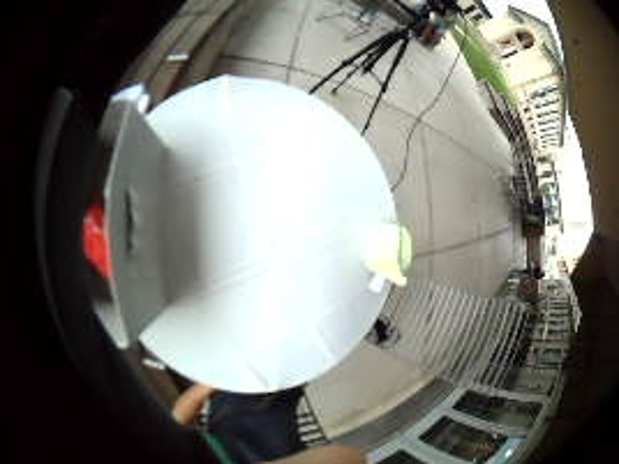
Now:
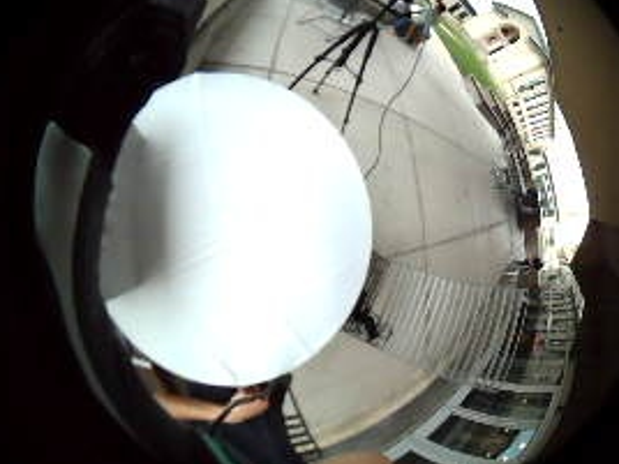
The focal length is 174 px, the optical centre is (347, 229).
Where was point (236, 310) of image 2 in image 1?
[271, 326]
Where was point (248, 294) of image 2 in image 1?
[283, 311]
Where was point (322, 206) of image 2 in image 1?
[354, 226]
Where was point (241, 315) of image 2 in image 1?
[275, 330]
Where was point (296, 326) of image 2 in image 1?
[325, 338]
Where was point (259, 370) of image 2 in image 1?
[287, 378]
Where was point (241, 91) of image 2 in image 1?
[275, 99]
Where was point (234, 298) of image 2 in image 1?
[269, 315]
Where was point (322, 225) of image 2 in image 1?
[353, 244]
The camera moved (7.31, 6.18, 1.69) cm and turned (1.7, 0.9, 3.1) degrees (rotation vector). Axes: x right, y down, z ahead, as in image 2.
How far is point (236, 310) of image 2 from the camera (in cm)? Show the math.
In image 1: (271, 326)
Lens distortion: too large to triangulate
Estimated depth ≈ 31.1 cm
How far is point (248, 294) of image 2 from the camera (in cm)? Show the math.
In image 1: (283, 311)
Lens distortion: too large to triangulate
Estimated depth ≈ 32.7 cm
